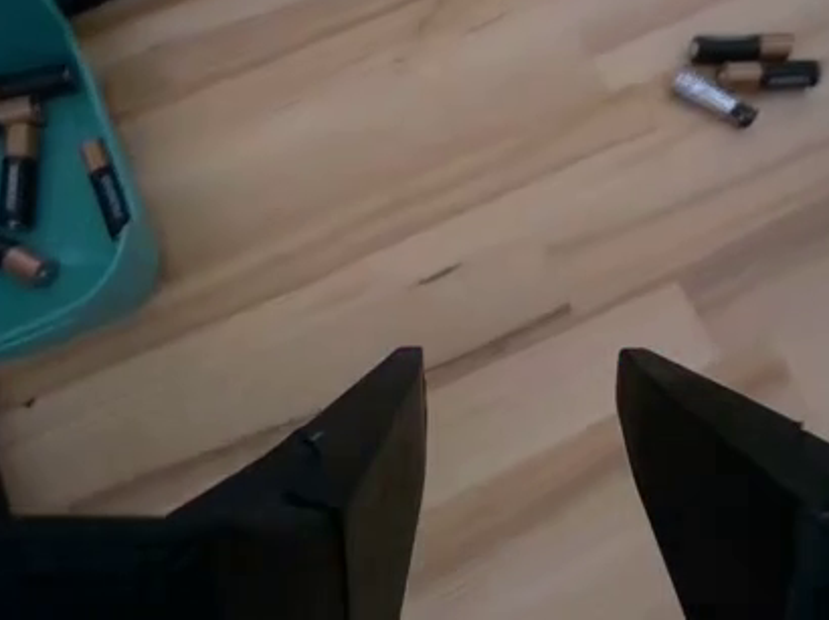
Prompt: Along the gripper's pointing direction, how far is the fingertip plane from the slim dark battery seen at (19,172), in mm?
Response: Estimated 194 mm.

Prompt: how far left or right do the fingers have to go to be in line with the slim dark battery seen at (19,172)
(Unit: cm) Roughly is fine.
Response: Should be 21 cm to the left.

